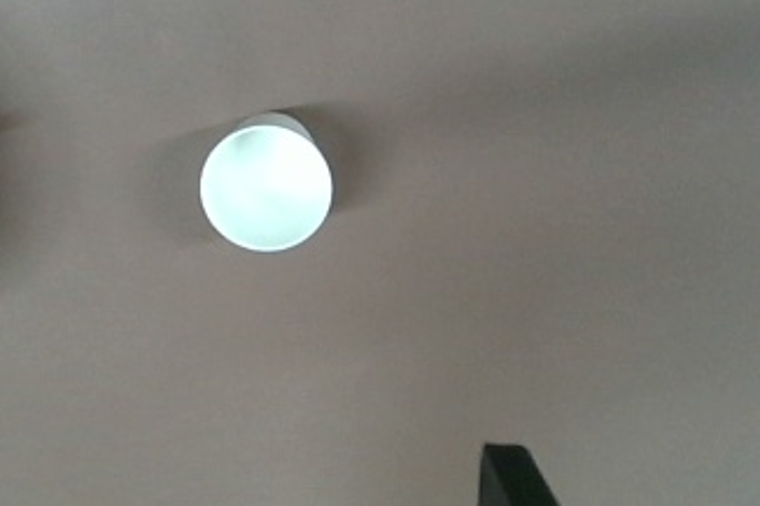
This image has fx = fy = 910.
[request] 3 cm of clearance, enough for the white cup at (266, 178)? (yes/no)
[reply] No.
